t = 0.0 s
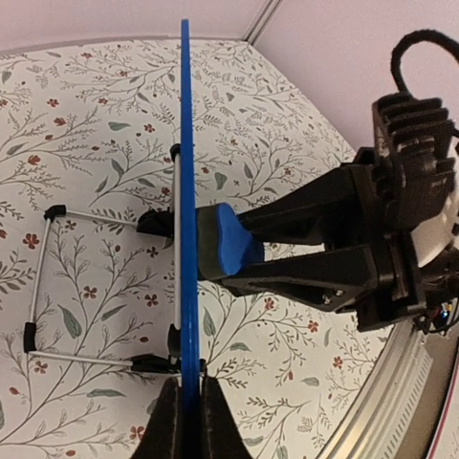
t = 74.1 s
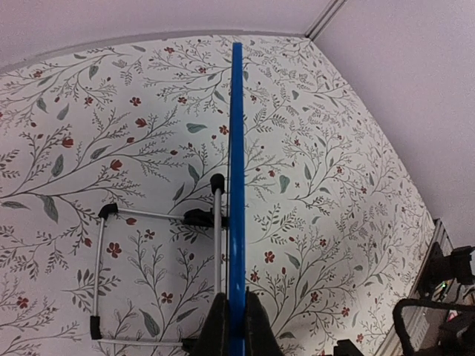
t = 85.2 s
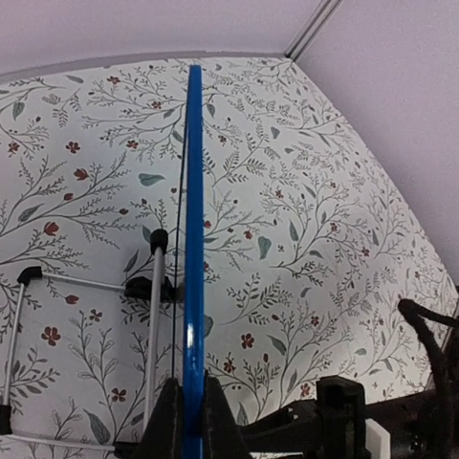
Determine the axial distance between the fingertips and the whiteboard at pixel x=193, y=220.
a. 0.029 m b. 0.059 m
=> a
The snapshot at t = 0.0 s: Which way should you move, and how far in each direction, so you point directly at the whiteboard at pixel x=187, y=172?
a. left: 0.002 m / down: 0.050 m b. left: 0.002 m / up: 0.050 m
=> b
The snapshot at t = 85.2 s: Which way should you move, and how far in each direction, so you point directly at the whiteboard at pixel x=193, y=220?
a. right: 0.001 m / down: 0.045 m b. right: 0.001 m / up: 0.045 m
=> b
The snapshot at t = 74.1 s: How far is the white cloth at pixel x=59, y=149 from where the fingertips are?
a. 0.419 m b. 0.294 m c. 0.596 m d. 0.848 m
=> b
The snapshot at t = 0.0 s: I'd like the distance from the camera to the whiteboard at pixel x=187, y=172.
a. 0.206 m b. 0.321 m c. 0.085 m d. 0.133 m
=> d
